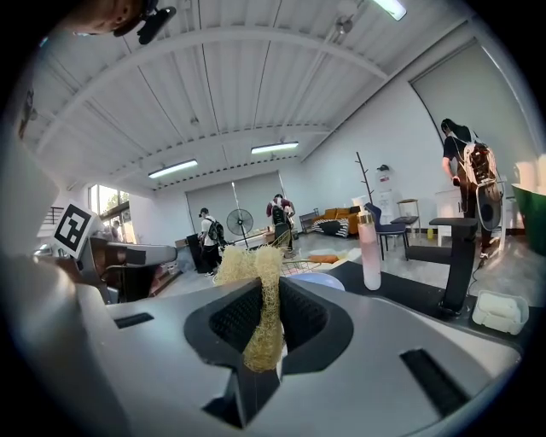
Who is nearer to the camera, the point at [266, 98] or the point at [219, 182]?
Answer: The point at [266, 98] sits closer.
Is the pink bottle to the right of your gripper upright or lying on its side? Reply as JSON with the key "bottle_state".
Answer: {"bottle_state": "upright"}
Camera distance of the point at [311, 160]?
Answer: About 4.18m.
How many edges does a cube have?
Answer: Twelve edges
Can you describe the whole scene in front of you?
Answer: A wide, fisheye view shows a bright white room with a ribbed, arched ceiling and strip lights. Several people wearing backpack-like gear are standing around the room, along with a large fan, some chairs and a coat stand. In the foreground, dark gripper jaws are around a tan, fibrous object, with a pink bottle nearby.
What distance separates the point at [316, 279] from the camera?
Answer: That's 0.38m.
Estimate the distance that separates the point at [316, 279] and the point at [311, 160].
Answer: It's about 4.53m.
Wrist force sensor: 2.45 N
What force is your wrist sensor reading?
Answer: The wrist force sensor is reading 2.45 N.
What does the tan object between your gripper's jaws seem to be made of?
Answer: It seems to be made of a coarse, dry plant-like fibre.
